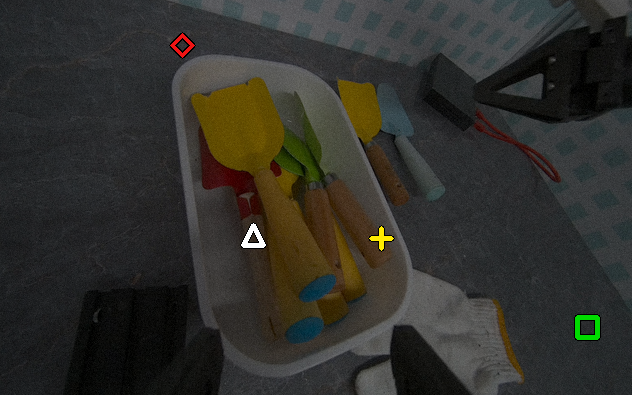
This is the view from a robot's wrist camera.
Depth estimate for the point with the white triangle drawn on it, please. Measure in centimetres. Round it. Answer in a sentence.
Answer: Looking through the camera, the point with the white triangle drawn on it is about 21 centimeters away.
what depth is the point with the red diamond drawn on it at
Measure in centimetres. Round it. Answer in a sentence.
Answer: Looking through the camera, the point with the red diamond drawn on it is about 31 centimeters away.
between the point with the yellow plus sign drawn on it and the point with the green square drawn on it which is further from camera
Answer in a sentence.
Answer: Measured from the camera, the farther of the point with the yellow plus sign drawn on it and the point with the green square drawn on it is the point with the green square drawn on it.
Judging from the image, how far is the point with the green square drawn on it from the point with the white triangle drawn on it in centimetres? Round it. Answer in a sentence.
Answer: The distance of the point with the green square drawn on it from the point with the white triangle drawn on it is about 50 centimeters.
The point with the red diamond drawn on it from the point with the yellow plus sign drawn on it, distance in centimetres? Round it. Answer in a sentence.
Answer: As the crow flies, the point with the red diamond drawn on it to the point with the yellow plus sign drawn on it is 31 centimeters.
